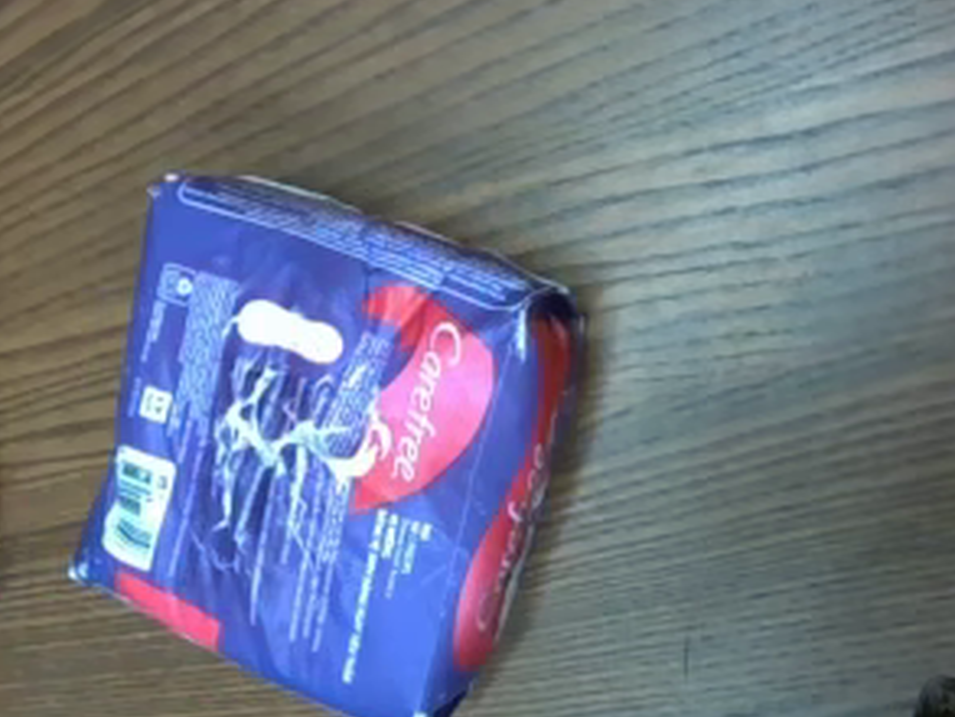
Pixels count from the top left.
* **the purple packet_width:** 12.0 centimeters
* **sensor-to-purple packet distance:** 26.9 centimeters
